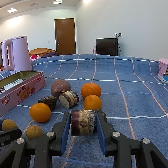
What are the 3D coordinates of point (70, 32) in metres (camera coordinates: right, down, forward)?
(-0.571, -2.315, 4.072)

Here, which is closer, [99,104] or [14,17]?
[99,104]

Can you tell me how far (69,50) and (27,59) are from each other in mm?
4096

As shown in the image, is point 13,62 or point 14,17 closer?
point 13,62

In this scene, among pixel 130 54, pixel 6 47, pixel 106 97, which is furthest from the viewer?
pixel 130 54

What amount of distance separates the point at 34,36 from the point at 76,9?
2.152m

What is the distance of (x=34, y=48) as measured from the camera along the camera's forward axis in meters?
3.748

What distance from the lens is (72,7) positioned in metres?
3.639

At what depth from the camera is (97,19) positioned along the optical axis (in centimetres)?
217.9

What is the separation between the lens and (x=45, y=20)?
3521mm

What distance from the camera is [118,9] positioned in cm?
136.6

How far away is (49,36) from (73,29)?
109.4 cm

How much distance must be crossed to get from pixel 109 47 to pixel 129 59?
4.679 feet

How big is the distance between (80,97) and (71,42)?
445.4 cm

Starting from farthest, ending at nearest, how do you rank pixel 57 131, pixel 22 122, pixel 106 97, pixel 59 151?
pixel 106 97 → pixel 22 122 → pixel 57 131 → pixel 59 151

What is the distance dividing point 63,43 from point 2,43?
4138 millimetres

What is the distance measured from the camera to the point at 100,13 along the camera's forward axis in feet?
6.426

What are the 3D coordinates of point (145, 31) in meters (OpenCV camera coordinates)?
(0.812, -0.697, 1.021)

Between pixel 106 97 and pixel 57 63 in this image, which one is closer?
pixel 106 97

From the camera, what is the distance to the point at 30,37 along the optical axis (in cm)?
353.8

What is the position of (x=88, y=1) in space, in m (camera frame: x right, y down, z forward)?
(0.164, -2.547, 2.332)

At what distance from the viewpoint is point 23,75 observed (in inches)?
14.33

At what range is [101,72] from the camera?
0.419 meters
